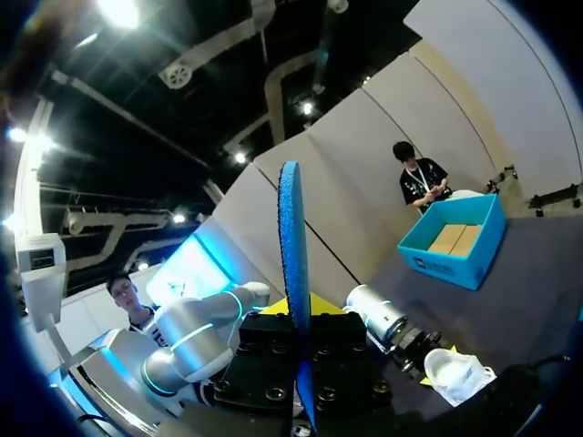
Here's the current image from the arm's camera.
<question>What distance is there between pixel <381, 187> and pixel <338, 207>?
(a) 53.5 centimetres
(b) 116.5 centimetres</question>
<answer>(a) 53.5 centimetres</answer>
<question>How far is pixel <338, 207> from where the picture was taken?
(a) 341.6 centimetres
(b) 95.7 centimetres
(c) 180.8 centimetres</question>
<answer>(c) 180.8 centimetres</answer>
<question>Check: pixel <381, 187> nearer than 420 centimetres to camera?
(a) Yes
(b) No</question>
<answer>(a) Yes</answer>
